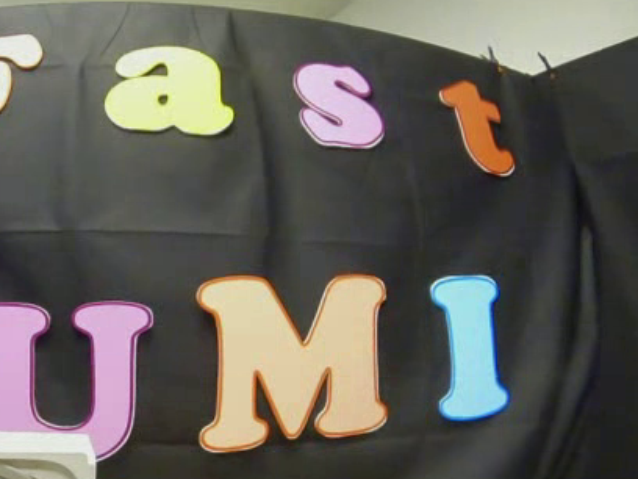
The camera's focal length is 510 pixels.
**Compute the depth of the surface at column 294, row 254 in camera coordinates. Use centimeters.**
82.3 cm

**Guess how far the surface at column 116, row 282 is from the lens. Use centimeters.**
70.8 cm

**Quick one: the surface at column 27, row 213 or the surface at column 397, row 230, which is farther out from the camera?**
the surface at column 397, row 230

**checking depth order, the surface at column 454, row 194 or the surface at column 10, row 97 nearer the camera?**
the surface at column 10, row 97

**Along the viewing direction, how far away is the surface at column 213, row 24? Use centimeters.**
97.3 cm

**Based on this photo, what's the distance between the surface at column 397, row 230 and the surface at column 116, row 282? Use centimeters.**
51.0 cm

**If you stretched a string from the surface at column 213, row 24 straight to the surface at column 454, row 194, how long would it be? Use centimeters.**
60.9 cm

